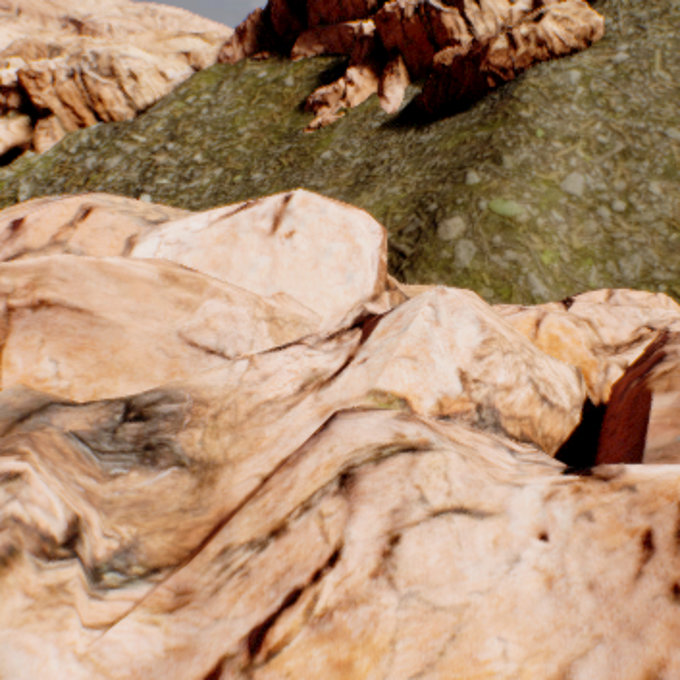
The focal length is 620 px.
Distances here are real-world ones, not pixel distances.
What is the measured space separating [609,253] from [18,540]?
23745 mm

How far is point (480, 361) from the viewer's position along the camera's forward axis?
32.2ft

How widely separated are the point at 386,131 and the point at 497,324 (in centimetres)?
2998

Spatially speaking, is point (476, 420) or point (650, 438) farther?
point (476, 420)

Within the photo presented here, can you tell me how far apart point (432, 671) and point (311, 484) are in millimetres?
2454

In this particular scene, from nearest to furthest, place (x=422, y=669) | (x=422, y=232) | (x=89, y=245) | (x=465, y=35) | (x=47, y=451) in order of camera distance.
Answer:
(x=422, y=669), (x=47, y=451), (x=89, y=245), (x=422, y=232), (x=465, y=35)

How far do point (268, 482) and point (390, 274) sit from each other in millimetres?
19641

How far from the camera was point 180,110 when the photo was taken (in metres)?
52.4

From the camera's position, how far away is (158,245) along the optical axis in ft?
44.6

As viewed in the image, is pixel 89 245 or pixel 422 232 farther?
pixel 422 232

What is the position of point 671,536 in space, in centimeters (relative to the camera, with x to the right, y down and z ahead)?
(305, 179, 537)

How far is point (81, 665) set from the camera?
6050mm

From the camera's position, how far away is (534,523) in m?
6.01

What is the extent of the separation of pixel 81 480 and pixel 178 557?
5.43ft

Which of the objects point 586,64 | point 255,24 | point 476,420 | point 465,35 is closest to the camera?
point 476,420

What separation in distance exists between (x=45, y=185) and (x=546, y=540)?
5202cm

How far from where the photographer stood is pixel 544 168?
91.7 feet

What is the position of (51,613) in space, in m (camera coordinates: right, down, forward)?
(-2.65, 2.55, 6.22)

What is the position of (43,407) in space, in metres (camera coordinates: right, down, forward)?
(-4.18, 0.94, 9.48)

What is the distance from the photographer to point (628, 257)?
2415 cm

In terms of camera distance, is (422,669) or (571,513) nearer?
(422,669)

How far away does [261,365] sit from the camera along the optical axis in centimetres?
1070

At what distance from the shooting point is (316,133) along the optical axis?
42.5 m
